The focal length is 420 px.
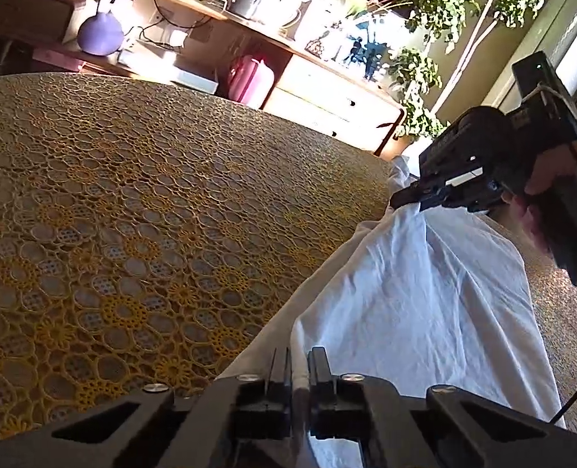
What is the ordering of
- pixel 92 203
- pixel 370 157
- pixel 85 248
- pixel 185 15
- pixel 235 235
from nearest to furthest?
1. pixel 85 248
2. pixel 92 203
3. pixel 235 235
4. pixel 370 157
5. pixel 185 15

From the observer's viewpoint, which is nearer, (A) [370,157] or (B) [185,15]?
(A) [370,157]

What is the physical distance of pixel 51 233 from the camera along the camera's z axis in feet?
0.596

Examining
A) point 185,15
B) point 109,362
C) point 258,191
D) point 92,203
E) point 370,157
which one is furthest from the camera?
point 185,15

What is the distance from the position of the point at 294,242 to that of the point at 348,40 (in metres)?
1.771

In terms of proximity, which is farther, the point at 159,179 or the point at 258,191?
the point at 258,191

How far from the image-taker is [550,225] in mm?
248

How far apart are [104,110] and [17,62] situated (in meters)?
1.591

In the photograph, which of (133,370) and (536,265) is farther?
(536,265)

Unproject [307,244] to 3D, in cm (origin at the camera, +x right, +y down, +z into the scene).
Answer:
(1.3, 0.7, 29.7)

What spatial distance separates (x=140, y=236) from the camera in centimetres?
21.5

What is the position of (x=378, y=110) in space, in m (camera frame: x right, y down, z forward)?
(0.364, -0.507, 1.651)

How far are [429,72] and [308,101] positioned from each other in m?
0.602

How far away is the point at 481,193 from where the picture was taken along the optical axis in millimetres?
344

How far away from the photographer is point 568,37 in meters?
1.447

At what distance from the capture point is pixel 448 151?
1.000 feet

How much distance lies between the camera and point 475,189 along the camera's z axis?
0.344m

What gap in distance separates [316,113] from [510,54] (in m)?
1.032

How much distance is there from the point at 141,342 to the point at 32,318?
46 mm

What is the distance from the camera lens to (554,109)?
24.2 cm

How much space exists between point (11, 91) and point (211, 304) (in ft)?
0.812

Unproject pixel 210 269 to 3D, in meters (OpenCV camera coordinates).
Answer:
(-0.041, 0.018, 0.222)

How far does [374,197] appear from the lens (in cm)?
45.3
